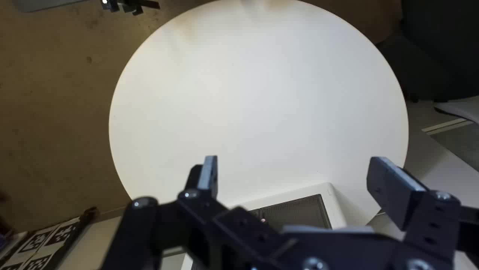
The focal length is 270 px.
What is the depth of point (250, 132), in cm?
83.0
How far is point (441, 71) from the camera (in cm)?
87.8
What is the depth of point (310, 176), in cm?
88.4
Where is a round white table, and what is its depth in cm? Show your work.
Pixel: (258, 97)
Edges: (116, 86), (408, 126)
Apparent span = √((408 - 116)² + (126 - 86)²) = 295 px
Real span ≈ 85.1 cm
Distance from the camera = focal length × real span / apparent span = 270 × 85.1 / 295 = 77.9 cm
